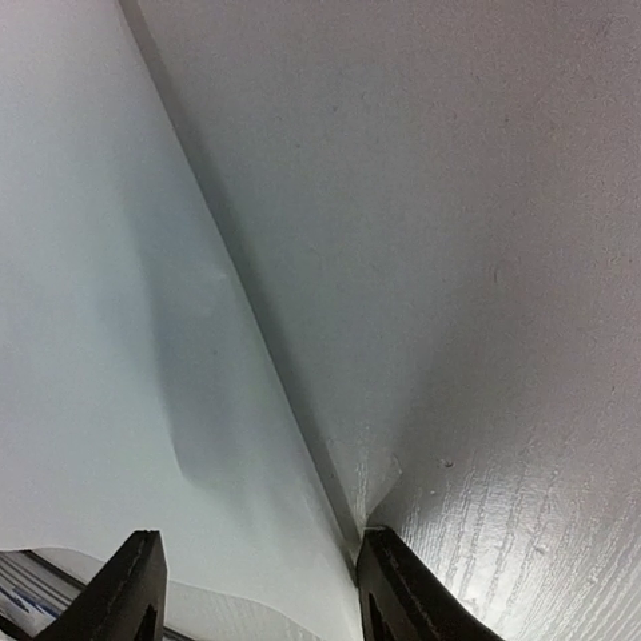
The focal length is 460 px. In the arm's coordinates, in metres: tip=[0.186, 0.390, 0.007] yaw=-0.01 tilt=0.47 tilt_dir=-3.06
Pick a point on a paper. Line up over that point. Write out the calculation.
Paper: at (54, 330)
Spot straight below the gripper: (290, 517)
Error right in the image ≈ -0.066 m
Error up in the image ≈ 0.034 m
Image right, in the arm's axes = (cos(yaw), sin(yaw)) = (cos(-0.01), sin(-0.01)) = (1.000, -0.010)
Image up, in the arm's axes = (-sin(yaw), cos(yaw)) = (0.010, 1.000)
Move = error right × image right + error up × image up = -0.066 × (1.000, -0.010) + 0.034 × (0.010, 1.000) = (-0.066, 0.035) m
New position = tip + move = (0.186, 0.390) + (-0.066, 0.035) = (0.120, 0.425) m
Distance to move = √((-0.066)² + 0.035²) = 0.075 m
Lined up before the move (within 0.02 m)? 0.075 ≥ 0.02, so no
